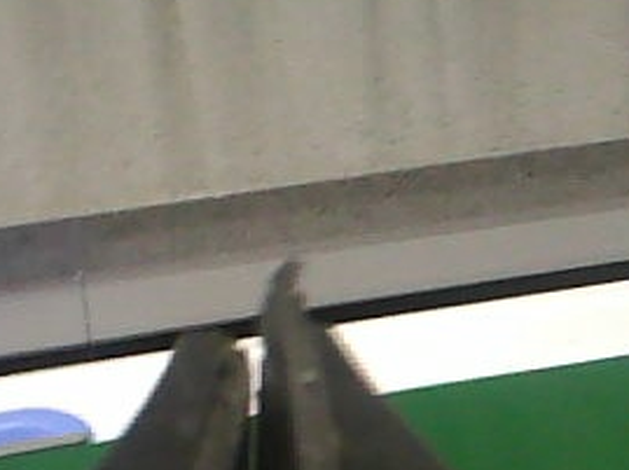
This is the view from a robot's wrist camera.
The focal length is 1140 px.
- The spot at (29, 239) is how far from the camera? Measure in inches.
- 24.0 inches.
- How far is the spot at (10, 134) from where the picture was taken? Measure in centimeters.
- 73.4 centimeters.
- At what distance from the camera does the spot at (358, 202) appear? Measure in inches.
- 25.2 inches.
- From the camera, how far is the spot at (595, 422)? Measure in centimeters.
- 46.4 centimeters.
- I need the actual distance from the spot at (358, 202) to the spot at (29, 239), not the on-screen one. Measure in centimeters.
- 18.1 centimeters.
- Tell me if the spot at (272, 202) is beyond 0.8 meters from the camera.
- No.
